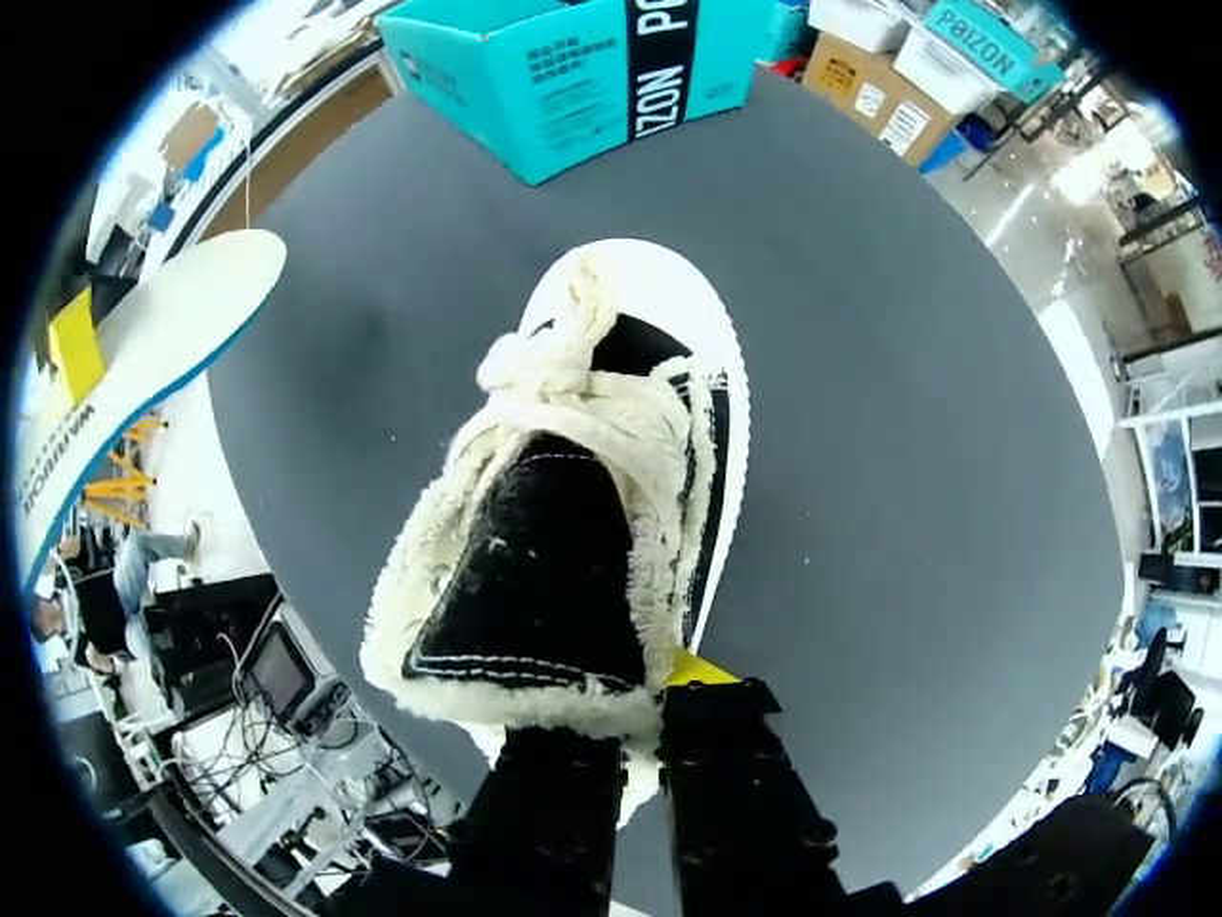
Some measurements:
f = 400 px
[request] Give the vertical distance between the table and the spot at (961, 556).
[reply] 0.0 cm
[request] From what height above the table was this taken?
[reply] 22.5 cm
